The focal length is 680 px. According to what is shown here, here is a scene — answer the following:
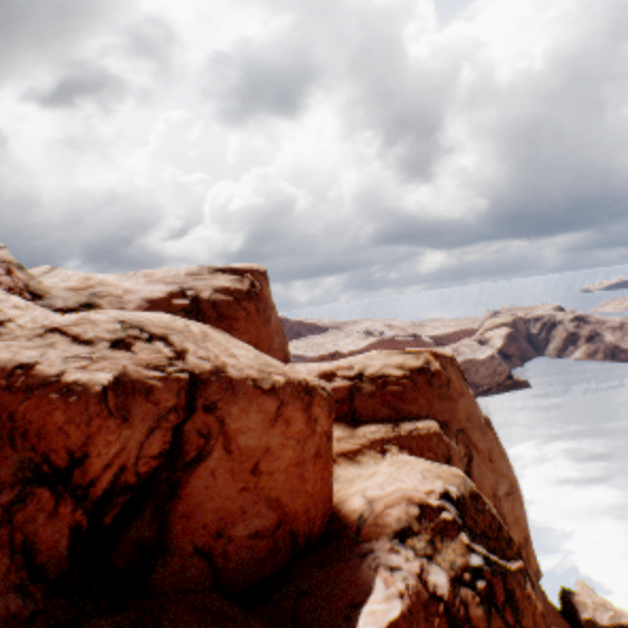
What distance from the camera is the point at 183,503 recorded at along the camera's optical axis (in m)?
31.1

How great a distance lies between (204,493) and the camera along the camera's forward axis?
103 feet

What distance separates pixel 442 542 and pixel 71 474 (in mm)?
16459

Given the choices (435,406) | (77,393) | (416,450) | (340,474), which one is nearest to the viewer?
(77,393)

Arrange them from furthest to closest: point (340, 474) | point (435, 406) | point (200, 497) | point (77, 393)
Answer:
point (435, 406) → point (340, 474) → point (200, 497) → point (77, 393)

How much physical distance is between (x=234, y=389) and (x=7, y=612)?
12.1m

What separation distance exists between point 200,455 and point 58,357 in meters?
7.35

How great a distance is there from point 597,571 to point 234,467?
39.0m

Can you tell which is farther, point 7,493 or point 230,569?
point 230,569

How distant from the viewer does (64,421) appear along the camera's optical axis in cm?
2708

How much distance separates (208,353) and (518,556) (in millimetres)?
18970

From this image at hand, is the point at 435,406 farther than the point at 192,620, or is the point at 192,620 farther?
the point at 435,406

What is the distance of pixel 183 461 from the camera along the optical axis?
31.2m

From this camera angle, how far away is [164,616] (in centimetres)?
2484

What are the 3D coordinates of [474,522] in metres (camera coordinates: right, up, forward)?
(8.25, -10.28, 35.43)

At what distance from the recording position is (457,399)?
56.6 meters

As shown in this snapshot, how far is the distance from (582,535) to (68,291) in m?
50.9

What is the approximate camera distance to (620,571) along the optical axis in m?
56.2

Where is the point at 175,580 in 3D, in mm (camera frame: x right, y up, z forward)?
(-5582, -10837, 31011)

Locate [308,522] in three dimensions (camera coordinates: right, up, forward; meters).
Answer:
(-0.03, -9.66, 34.23)

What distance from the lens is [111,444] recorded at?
27.9 m

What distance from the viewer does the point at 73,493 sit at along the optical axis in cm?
2746
